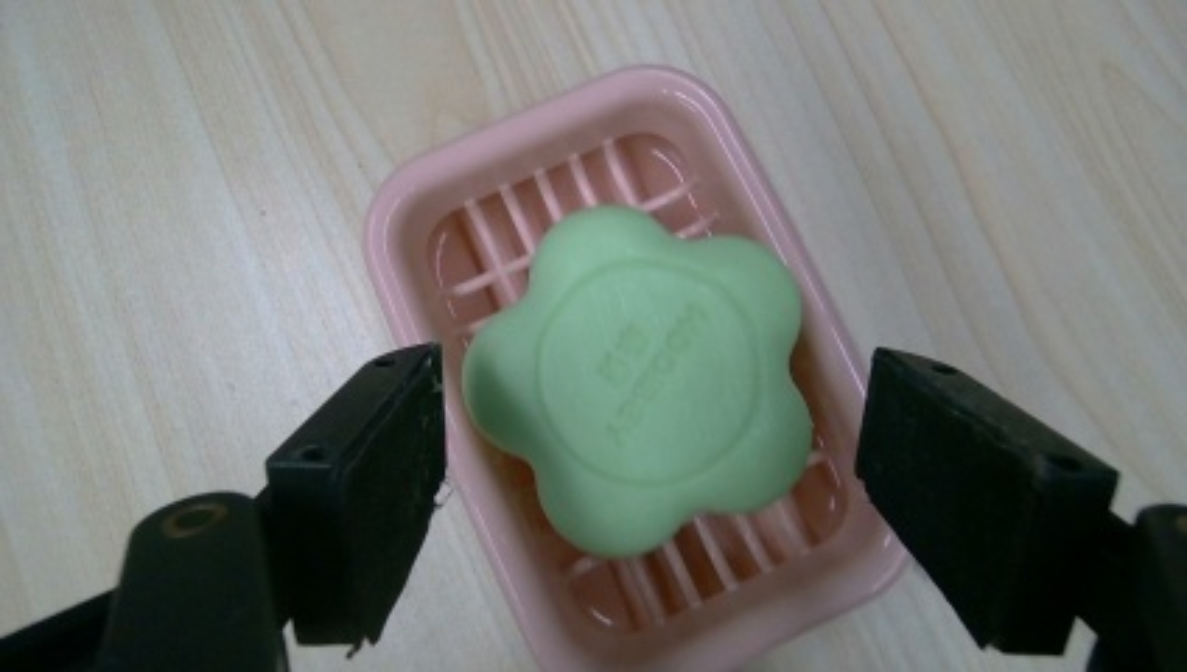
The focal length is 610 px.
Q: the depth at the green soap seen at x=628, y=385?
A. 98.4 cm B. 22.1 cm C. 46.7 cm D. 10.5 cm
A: D.
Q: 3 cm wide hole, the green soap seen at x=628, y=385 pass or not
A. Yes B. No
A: B.
